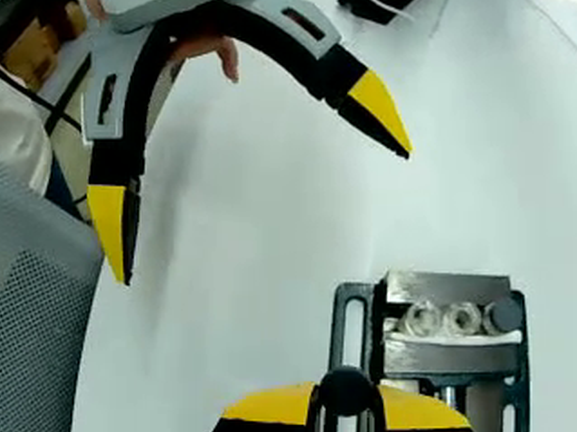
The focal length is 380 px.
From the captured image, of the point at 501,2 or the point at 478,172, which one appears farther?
the point at 501,2

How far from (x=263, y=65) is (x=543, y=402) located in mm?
394

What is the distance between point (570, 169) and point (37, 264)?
1.548 ft

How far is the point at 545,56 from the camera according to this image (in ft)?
1.198

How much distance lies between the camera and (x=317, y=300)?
0.846ft

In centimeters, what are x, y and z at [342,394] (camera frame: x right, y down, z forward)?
(1.7, 6.1, 11.9)

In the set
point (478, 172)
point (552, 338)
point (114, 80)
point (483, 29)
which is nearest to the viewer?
point (114, 80)

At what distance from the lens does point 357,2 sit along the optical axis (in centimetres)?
40.3

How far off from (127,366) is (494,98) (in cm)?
40.6

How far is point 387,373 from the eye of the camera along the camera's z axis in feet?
0.628

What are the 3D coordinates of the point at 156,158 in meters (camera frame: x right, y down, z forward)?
(-0.120, -0.051, 0.330)

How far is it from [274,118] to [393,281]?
0.630 ft

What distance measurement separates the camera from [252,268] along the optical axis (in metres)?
0.273

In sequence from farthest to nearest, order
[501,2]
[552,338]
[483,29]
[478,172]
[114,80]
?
[501,2] → [483,29] → [478,172] → [552,338] → [114,80]

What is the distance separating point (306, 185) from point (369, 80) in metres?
0.127

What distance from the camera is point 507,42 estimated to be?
379mm

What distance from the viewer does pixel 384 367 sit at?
19.4 cm

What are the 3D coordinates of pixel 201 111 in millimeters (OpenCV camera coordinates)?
(-85, -99, 352)

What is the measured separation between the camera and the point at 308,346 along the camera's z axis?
0.244 m

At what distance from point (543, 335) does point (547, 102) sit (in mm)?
253

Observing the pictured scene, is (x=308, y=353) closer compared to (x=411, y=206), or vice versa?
(x=308, y=353)

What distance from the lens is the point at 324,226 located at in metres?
0.283

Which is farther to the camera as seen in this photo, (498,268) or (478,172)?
(478,172)
